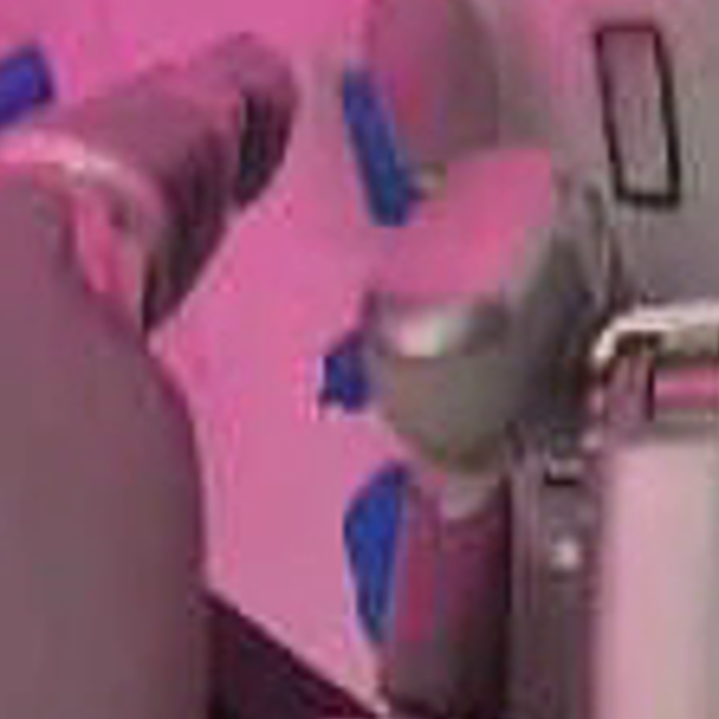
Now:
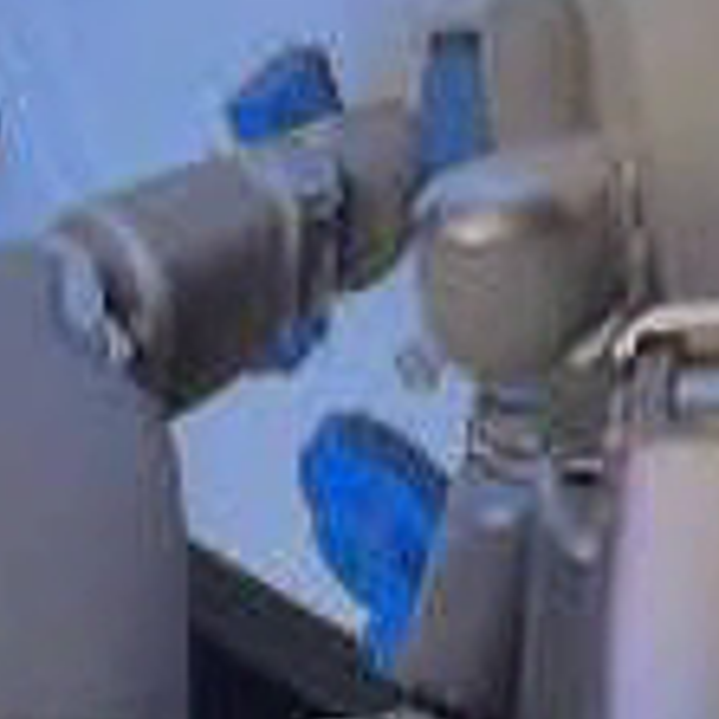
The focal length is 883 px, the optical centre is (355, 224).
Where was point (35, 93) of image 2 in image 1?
[101, 59]
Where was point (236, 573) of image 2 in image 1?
[241, 621]
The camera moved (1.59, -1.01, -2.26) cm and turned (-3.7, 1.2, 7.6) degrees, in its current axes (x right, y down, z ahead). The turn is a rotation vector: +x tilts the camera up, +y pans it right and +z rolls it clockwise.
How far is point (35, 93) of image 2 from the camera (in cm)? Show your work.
In image 1: (101, 59)
Lens distortion: too large to triangulate
Depth ~ 26.1 cm
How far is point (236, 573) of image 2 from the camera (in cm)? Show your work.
In image 1: (241, 621)
Lens distortion: too large to triangulate
Depth ~ 40.5 cm
